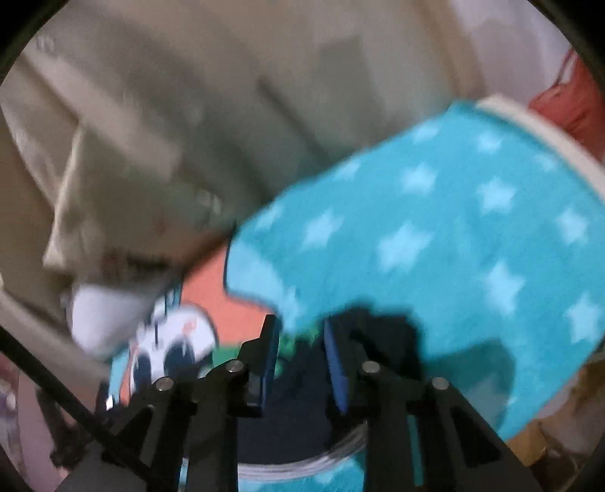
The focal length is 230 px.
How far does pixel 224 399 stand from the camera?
6.1 cm

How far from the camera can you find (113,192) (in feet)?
0.754

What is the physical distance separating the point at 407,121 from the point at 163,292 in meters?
0.592

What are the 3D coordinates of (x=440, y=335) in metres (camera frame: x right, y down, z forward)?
(0.118, 0.065, 0.161)

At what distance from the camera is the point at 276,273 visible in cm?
29.7

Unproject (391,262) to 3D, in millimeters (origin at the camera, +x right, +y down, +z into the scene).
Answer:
(92, 3, 221)

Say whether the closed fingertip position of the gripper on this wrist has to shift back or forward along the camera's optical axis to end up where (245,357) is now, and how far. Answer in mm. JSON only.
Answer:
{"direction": "back", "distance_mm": 43}

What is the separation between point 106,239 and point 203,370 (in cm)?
24.6

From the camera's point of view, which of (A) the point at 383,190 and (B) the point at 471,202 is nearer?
(B) the point at 471,202

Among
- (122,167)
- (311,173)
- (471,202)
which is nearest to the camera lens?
(471,202)

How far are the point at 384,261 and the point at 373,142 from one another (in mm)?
252

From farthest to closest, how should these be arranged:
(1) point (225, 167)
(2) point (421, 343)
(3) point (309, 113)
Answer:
(1) point (225, 167) → (3) point (309, 113) → (2) point (421, 343)

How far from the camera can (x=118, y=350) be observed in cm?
43.2

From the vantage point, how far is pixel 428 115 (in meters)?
0.317

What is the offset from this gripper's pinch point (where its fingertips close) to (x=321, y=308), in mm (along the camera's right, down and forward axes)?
(22, 15, 108)

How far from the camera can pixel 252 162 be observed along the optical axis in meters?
0.350

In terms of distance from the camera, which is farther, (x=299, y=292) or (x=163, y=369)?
(x=163, y=369)

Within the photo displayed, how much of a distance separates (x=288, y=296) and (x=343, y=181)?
0.180m

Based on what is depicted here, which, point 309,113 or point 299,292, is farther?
point 309,113

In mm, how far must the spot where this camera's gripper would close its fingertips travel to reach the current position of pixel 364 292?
111

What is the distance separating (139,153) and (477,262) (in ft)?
1.352

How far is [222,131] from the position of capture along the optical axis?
0.292m

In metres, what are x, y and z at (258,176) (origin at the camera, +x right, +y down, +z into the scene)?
(-0.070, -0.139, 0.370)

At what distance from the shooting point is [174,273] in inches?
16.95

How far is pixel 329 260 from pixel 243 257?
0.145 metres

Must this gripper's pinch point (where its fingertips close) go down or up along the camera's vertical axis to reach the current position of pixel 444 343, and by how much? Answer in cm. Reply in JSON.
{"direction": "down", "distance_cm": 3.3}

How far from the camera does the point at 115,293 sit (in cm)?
37.9
